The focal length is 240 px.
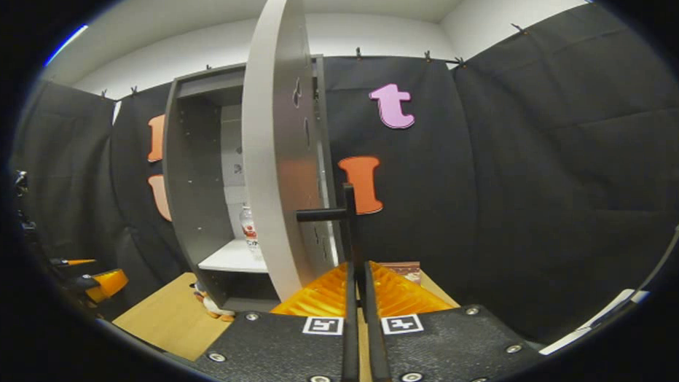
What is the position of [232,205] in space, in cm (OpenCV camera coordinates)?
(-14.9, 2.6, 30.0)

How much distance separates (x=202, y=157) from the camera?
0.24 metres

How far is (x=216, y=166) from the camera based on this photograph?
0.27m

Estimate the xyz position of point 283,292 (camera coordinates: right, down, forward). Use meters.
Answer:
(-0.025, 0.051, 0.092)

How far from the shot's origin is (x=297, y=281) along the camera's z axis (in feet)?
0.30

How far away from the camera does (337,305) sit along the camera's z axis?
0.273 ft

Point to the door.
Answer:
[275, 140]

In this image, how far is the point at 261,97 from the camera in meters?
0.08

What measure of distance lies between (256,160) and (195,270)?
7.62 inches

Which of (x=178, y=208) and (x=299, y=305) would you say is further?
(x=178, y=208)

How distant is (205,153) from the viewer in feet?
0.81

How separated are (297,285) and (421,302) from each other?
5.2 centimetres

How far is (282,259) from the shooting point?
0.294 feet

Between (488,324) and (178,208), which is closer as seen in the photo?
(488,324)

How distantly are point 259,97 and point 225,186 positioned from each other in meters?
0.25

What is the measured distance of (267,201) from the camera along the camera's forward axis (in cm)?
8.4

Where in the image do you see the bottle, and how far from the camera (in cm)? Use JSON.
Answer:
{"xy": [247, 227], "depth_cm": 23.2}

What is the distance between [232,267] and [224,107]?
0.769ft

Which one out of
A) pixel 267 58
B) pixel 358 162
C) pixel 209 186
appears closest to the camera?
pixel 267 58
